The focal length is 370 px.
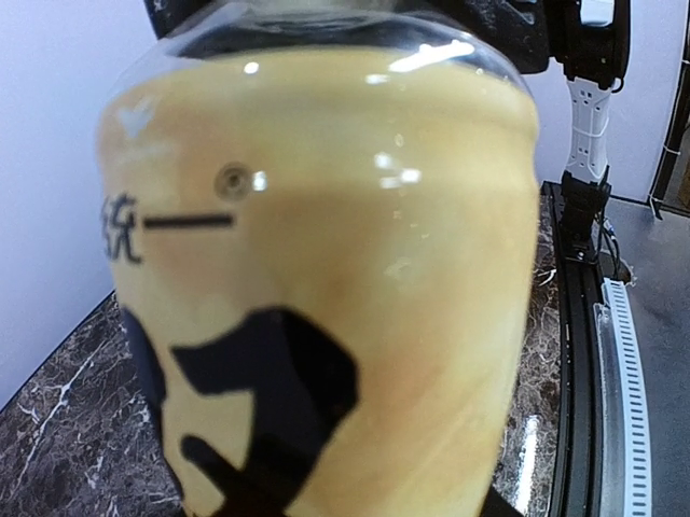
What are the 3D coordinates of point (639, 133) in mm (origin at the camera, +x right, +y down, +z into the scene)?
(675, -282, 594)

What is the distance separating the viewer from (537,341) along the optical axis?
426mm

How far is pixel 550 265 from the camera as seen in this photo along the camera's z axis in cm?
54.0

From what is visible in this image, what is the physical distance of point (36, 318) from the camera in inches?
18.06

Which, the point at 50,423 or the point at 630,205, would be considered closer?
the point at 50,423

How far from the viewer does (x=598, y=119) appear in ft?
1.268

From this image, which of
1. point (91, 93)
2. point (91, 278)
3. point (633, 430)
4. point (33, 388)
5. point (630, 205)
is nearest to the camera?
point (633, 430)

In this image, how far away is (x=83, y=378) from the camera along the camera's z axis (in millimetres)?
431

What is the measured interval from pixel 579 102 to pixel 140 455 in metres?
0.704

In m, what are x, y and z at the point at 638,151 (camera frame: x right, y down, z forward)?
(0.686, -0.246, 0.618)

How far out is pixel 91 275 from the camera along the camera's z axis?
0.555m

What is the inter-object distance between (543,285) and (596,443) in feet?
0.863

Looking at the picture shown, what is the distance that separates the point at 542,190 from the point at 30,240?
3.345 feet

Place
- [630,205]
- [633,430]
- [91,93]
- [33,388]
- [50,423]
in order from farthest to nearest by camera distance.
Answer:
[630,205] → [91,93] → [33,388] → [50,423] → [633,430]

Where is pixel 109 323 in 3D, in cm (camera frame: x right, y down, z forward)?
(-36.8, 10.4, 51.8)

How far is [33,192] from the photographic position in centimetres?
43.0

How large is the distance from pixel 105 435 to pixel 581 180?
2.545ft

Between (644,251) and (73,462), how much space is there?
0.975 m

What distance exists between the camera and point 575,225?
0.567 metres

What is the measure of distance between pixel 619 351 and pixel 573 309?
0.096m

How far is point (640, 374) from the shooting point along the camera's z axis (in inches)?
13.86

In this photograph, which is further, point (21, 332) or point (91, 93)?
point (91, 93)

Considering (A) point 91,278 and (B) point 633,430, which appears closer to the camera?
(B) point 633,430
